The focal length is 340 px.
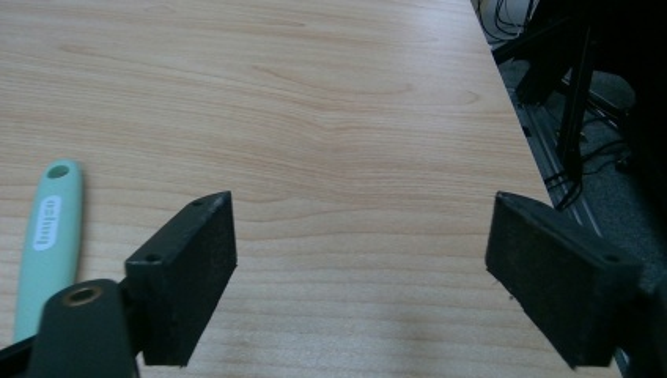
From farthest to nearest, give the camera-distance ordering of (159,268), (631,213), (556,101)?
(556,101) > (631,213) > (159,268)

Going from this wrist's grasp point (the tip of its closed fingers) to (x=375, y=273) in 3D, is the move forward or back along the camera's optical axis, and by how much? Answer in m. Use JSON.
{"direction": "forward", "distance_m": 0.022}

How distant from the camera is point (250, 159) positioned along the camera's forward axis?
0.537 ft

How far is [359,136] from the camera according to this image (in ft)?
0.59

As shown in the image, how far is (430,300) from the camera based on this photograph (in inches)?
5.10

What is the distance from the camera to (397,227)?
5.83 inches

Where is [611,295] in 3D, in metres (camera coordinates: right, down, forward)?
(0.050, 0.019, 0.061)

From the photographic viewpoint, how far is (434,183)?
0.17 metres

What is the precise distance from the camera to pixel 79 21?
0.22m

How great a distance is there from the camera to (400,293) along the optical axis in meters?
0.13

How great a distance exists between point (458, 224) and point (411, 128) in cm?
6.2

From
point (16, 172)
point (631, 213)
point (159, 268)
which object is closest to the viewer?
point (159, 268)

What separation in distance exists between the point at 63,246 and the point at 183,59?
131 mm

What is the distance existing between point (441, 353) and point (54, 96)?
221 mm

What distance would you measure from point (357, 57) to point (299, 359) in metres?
0.18

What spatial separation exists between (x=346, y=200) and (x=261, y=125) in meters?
0.06

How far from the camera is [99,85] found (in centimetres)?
18.7

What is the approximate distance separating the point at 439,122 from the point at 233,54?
13.3 centimetres

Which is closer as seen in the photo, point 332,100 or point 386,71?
point 332,100

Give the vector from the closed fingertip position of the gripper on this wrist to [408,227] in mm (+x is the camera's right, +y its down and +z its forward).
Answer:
(24, 10, 36)

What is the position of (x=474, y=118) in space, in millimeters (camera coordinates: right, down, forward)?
(82, -40, 198)

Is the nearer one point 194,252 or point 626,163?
point 194,252

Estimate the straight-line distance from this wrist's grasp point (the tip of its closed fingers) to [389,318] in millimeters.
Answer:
44

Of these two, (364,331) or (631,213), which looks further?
(631,213)

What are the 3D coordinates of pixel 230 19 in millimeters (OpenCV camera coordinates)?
(-72, -119, 240)

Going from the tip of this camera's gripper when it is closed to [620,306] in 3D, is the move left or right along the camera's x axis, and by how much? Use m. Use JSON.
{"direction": "right", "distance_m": 0.044}

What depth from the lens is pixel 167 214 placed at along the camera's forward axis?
0.466 ft
